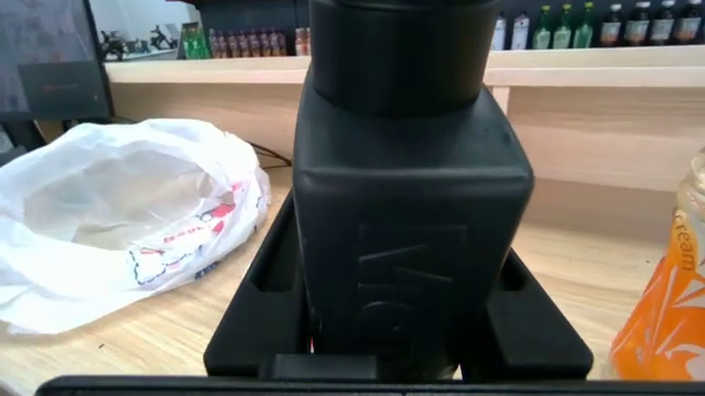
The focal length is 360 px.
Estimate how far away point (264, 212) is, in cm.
48.6
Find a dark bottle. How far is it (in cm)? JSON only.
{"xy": [664, 18], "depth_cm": 132.4}
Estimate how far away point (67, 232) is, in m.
0.472
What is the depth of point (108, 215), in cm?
51.6
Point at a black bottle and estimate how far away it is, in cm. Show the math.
Position in the image: (414, 176)
Edge pixels: (293, 190), (530, 190)
Span in the image = 530 - 293 = 237 px
True span: about 3.6 cm
Depth = focal length * true span / span in the image = 360 * 3.6 / 237 = 5.5 cm
